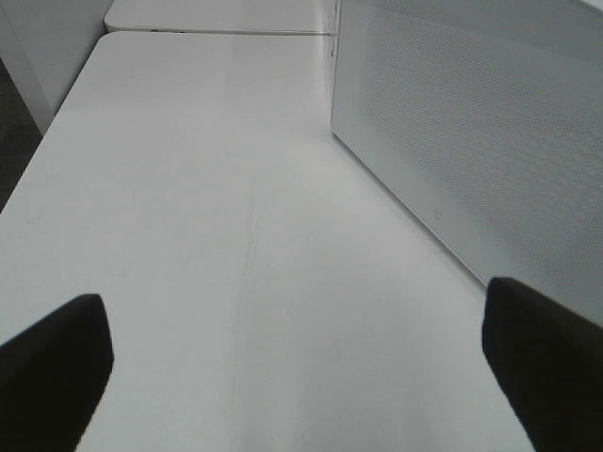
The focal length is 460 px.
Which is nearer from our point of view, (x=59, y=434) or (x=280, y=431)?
(x=59, y=434)

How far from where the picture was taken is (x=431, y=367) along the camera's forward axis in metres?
0.373

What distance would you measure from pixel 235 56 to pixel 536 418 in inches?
24.82

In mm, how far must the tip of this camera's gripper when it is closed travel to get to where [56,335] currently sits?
56

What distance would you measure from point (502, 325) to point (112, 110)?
1.850 ft

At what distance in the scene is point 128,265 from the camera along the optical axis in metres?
0.434

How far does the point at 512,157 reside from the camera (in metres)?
0.327

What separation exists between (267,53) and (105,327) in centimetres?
59.5

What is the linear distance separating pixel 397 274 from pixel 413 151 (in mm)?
114

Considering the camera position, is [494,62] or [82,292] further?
[82,292]

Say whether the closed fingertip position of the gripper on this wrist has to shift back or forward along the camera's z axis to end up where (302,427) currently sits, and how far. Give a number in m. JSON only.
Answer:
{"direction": "forward", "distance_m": 0.223}

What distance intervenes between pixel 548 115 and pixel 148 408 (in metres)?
0.345

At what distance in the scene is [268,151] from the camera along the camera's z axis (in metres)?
0.533

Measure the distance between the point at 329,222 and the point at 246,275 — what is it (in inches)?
3.93

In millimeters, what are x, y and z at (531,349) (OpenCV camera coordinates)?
(50, 31, 101)

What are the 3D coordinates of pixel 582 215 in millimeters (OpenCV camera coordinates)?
(179, 6, 296)

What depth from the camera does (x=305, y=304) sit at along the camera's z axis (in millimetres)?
408

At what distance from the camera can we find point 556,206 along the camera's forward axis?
0.311m

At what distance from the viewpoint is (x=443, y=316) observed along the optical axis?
0.401m

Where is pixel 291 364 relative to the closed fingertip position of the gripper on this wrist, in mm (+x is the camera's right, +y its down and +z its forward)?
(-7, 96, 253)

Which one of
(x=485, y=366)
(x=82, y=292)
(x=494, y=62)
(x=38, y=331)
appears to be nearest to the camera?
(x=38, y=331)

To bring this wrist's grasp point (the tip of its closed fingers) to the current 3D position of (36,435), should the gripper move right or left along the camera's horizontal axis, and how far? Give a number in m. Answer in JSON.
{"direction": "left", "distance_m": 0.050}

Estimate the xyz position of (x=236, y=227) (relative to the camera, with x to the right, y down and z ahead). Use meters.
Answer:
(-0.063, 0.022, 0.463)

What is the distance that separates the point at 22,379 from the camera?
0.280 feet

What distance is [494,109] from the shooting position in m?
0.323

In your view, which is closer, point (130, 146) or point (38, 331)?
point (38, 331)

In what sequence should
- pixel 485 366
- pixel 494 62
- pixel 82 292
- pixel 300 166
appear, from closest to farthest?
pixel 494 62, pixel 485 366, pixel 82 292, pixel 300 166
